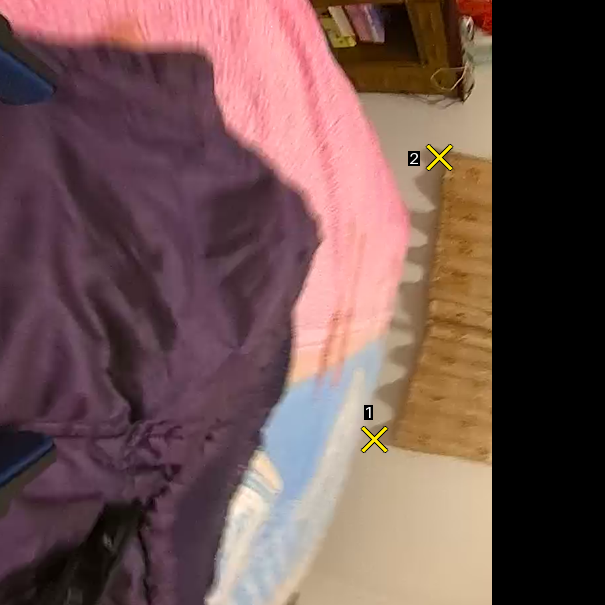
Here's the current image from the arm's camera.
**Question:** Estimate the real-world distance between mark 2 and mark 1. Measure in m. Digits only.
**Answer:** 1.49

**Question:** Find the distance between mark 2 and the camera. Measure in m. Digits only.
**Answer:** 1.88

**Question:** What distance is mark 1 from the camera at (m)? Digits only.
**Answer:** 2.02

